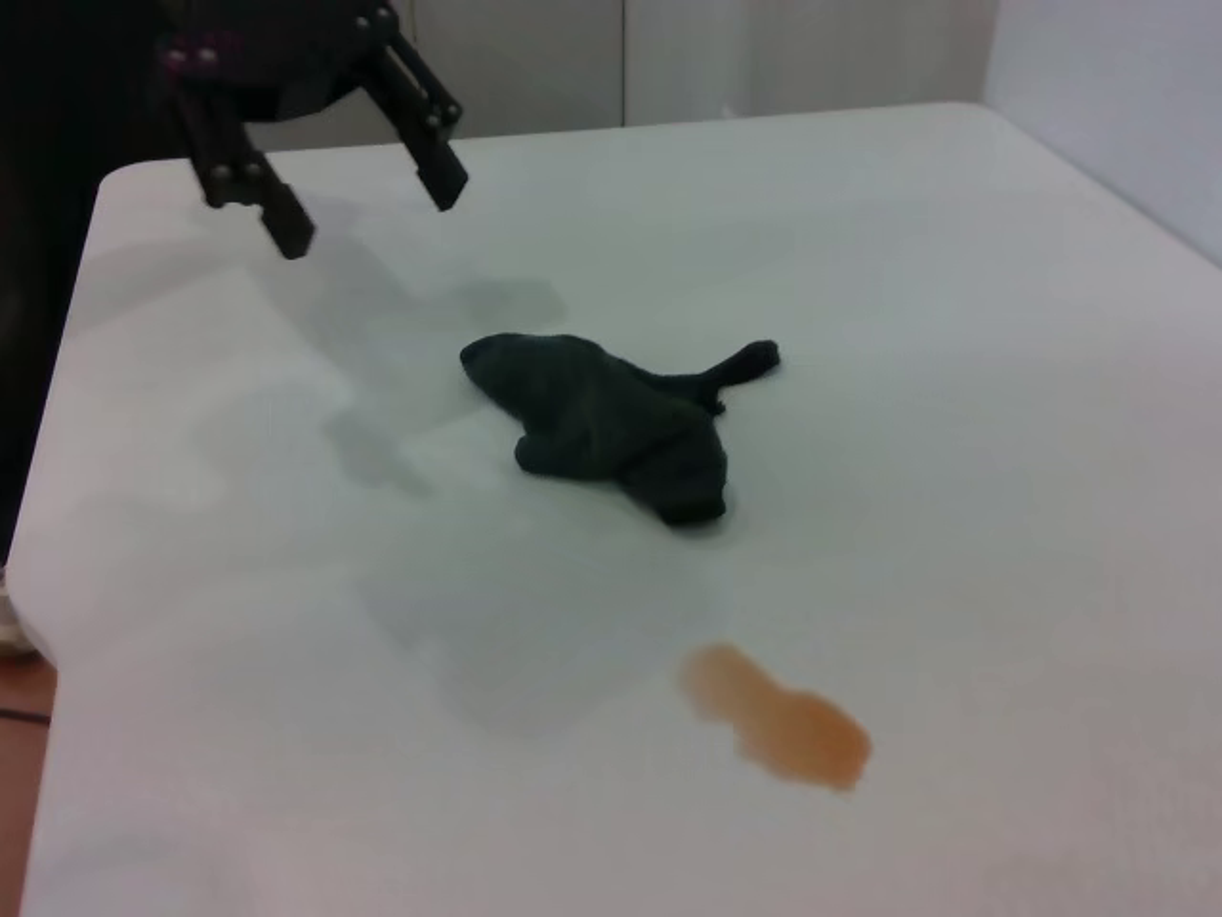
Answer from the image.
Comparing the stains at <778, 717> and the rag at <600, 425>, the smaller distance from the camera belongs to the stains.
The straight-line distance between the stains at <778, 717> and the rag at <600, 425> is 0.137 m.
